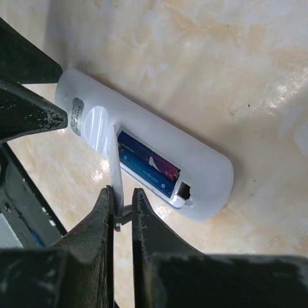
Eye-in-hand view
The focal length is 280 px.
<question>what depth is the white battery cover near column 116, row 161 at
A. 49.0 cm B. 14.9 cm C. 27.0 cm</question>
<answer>B</answer>
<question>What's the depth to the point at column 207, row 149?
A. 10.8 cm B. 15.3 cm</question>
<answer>B</answer>
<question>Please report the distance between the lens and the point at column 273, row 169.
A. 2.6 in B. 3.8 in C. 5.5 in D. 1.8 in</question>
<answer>C</answer>
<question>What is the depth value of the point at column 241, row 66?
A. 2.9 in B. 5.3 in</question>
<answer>B</answer>
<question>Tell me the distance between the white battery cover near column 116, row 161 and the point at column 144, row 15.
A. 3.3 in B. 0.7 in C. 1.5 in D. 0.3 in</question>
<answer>A</answer>
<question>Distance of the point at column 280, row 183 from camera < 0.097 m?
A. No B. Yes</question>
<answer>A</answer>
